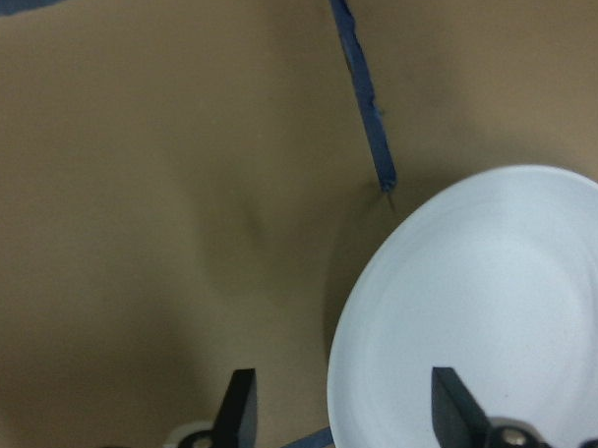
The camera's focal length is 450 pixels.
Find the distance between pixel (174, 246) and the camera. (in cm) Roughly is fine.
22 cm
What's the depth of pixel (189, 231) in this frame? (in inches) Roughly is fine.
9 in
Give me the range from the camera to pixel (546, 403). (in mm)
262 mm
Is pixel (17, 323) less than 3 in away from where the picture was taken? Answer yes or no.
no
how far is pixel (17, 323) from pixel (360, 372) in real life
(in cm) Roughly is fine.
16 cm
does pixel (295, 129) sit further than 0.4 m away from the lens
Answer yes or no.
no
